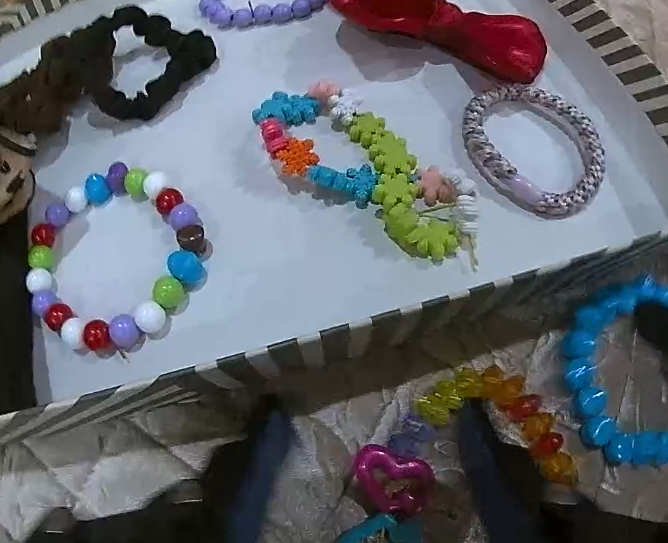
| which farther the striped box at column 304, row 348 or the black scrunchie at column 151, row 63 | The black scrunchie. |
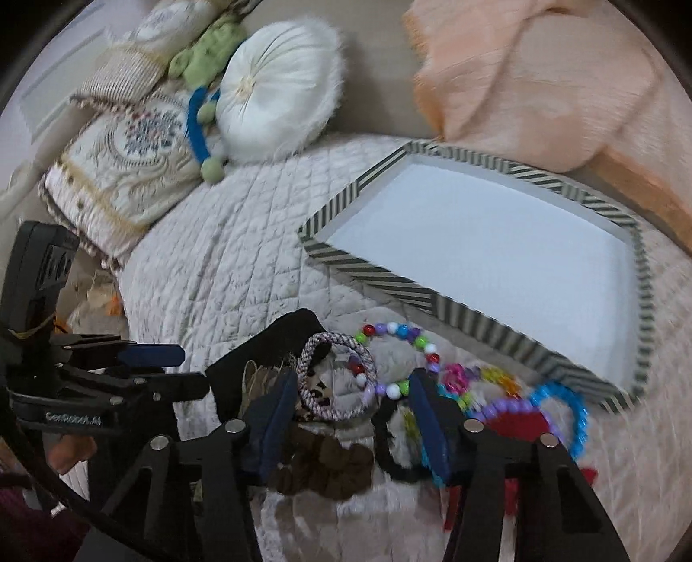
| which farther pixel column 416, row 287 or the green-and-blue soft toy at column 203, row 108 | The green-and-blue soft toy at column 203, row 108. |
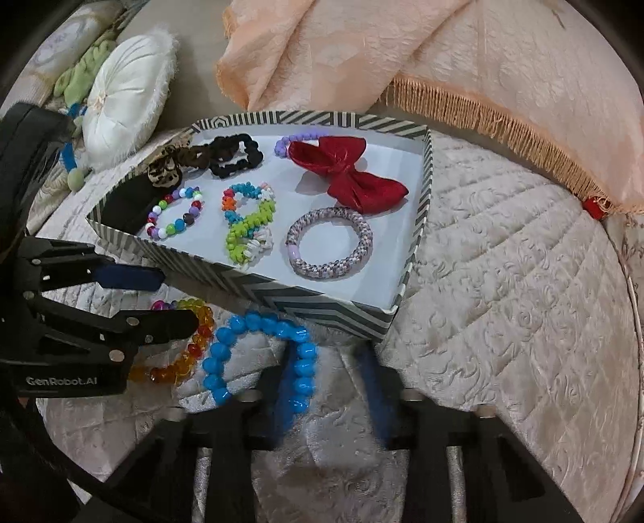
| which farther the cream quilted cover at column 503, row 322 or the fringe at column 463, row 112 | The fringe. |
